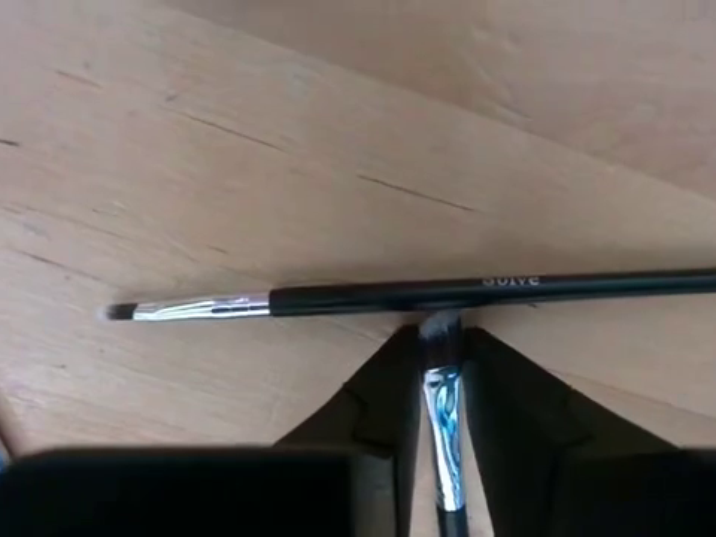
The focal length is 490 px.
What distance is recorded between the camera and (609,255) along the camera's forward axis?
0.317 ft

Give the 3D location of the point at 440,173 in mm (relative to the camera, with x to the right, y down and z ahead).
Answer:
(16, -19, 94)

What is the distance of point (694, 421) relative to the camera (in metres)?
0.110

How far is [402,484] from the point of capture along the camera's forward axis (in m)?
0.063

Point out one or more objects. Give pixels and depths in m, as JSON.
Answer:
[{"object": "thin paintbrush", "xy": [443, 410], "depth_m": 0.113}]

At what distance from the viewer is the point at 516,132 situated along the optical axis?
0.090 m

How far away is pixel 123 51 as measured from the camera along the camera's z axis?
0.304 feet

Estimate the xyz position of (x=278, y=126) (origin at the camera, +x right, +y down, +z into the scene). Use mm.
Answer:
(-15, -27, 95)

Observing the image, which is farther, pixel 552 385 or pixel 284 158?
pixel 284 158

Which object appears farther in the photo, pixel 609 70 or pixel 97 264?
pixel 97 264

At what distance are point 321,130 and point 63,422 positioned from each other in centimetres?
10.2

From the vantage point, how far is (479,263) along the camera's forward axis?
101 millimetres

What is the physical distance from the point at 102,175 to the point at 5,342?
52 mm

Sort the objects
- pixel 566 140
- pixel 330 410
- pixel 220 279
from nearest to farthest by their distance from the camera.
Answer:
1. pixel 330 410
2. pixel 566 140
3. pixel 220 279

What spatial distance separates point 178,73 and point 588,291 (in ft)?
0.301

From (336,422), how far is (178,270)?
0.061 m

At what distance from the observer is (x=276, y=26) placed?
0.088 meters

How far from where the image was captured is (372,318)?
10.9 centimetres
